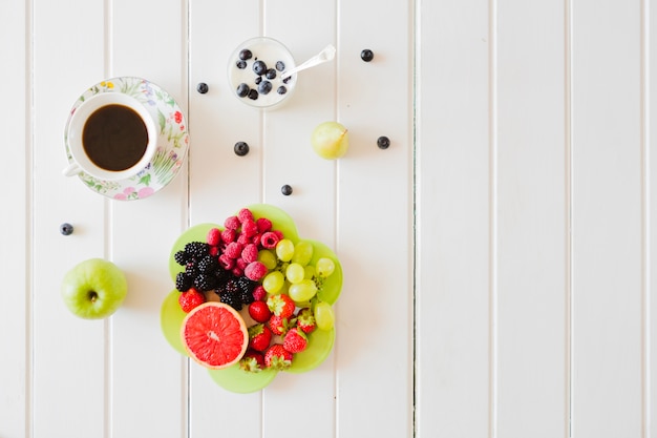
The fruit platter measures 0.216 m across.
In reality, the white saucer is 0.149 m wide.
The true width of the green apple near [93, 289] is 0.076 m.
The width across the green flower-shaped plate works out to 0.216 m.
The camera sees the grapefruit half at a depth of 0.853 m.
